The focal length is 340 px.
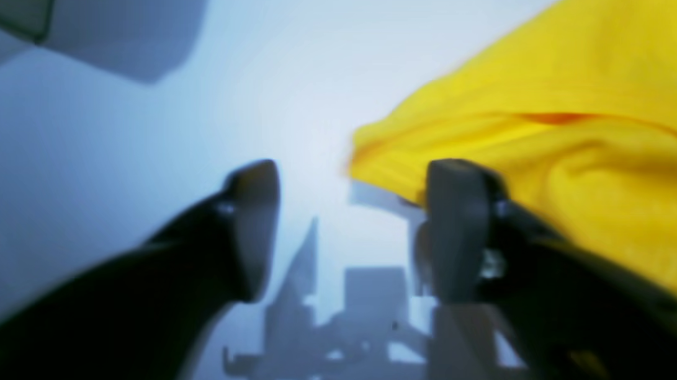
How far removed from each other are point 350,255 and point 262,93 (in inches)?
4.80

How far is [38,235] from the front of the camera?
0.962 feet

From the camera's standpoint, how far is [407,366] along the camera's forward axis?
177 mm

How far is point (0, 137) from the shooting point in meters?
0.33

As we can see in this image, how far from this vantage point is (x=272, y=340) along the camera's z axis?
206mm

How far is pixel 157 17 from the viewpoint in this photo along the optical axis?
0.28 metres

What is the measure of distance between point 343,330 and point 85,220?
223 mm

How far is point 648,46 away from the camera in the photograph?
15.2cm

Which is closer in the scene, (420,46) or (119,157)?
(420,46)

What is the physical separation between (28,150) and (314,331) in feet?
1.02

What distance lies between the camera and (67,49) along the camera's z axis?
0.31 metres

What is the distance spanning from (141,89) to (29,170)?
0.14 m

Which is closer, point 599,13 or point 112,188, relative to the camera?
point 599,13

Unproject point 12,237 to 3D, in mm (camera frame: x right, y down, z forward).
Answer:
(-282, 41, 306)

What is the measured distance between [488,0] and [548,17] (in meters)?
0.03

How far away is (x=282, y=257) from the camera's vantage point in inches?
8.25

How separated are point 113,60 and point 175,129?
100 mm

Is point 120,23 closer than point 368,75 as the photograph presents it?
No

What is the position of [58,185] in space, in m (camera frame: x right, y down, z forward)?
(-0.232, -0.004, 0.292)

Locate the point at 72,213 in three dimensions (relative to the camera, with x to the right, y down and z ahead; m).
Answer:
(-0.212, 0.019, 0.281)

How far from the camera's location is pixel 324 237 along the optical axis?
201 millimetres
